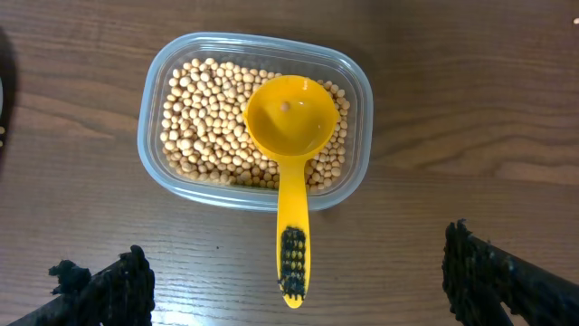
The z-distance from the camera to the bowl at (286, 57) is 22.2 cm.
In the wrist camera image, the vertical offset of the bowl from the gripper's pointing line is 5.0 cm up.
The yellow scoop lies ahead of the gripper tips, along the gripper axis, by 15.4 cm.
In the wrist view, the vertical jog that puts the tool tip in line with the yellow scoop is 0.9 cm up.
